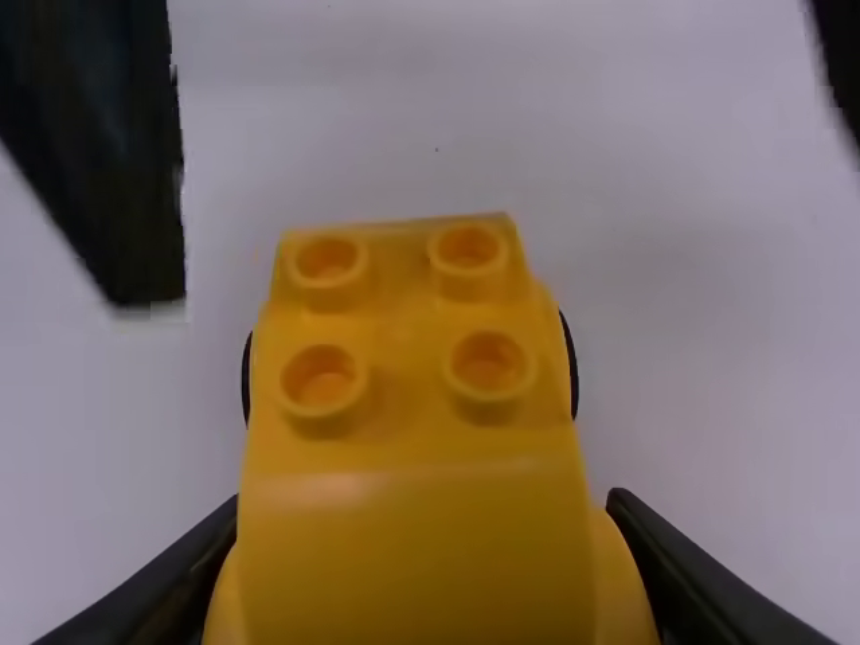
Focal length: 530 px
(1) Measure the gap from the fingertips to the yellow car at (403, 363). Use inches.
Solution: 1.7
